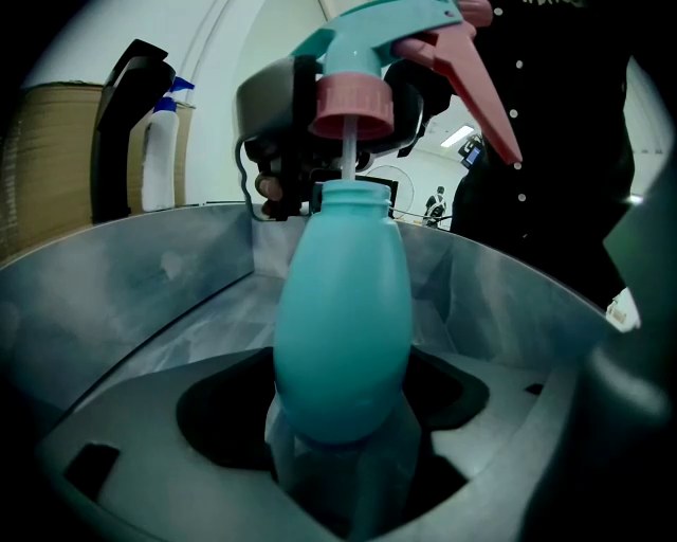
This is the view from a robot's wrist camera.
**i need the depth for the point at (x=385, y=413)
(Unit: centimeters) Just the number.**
6.4

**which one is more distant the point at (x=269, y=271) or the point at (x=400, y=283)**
point at (x=269, y=271)

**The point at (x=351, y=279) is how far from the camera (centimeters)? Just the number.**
5.4

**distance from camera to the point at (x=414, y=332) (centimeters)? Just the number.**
19.4

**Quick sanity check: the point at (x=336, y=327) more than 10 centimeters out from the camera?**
No

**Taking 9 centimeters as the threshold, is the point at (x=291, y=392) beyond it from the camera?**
No

